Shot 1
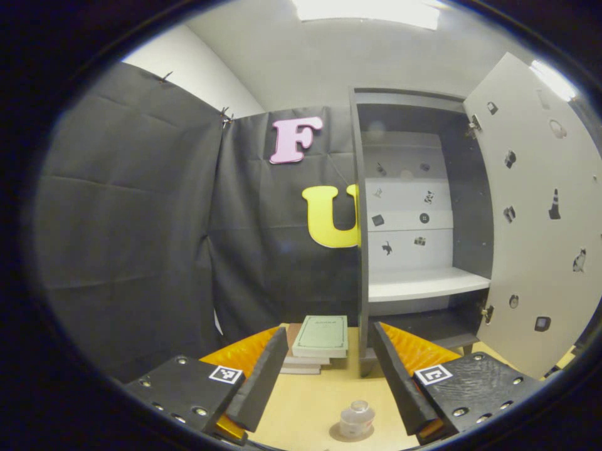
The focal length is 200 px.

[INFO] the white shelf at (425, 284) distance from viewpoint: 18 inches
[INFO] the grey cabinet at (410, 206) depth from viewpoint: 27 inches
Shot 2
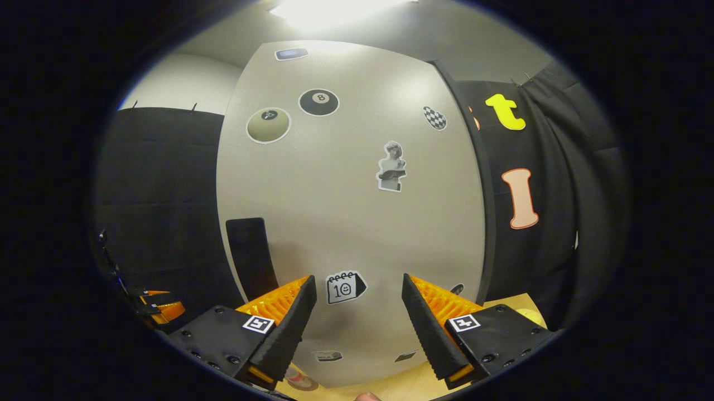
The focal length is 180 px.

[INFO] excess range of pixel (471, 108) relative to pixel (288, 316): 21 inches
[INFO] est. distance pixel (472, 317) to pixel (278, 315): 4 inches
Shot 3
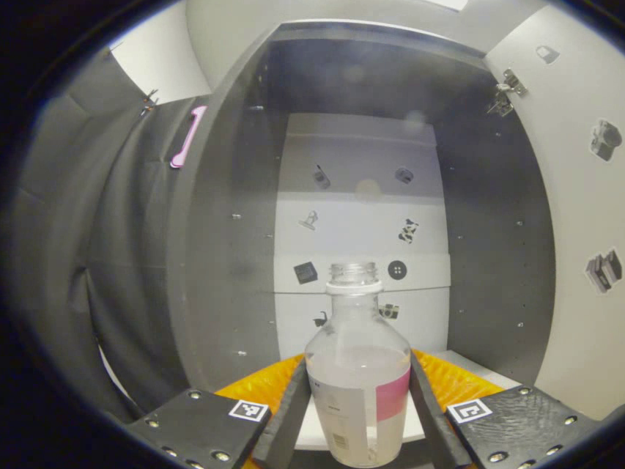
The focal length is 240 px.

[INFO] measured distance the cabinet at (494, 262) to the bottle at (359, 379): 13 inches
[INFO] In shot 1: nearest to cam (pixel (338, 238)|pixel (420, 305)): pixel (420, 305)
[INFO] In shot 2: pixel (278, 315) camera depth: 3 inches
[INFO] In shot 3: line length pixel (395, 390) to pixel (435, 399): 1 inch
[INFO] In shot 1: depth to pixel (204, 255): 38 inches
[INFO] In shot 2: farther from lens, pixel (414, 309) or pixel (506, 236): pixel (506, 236)
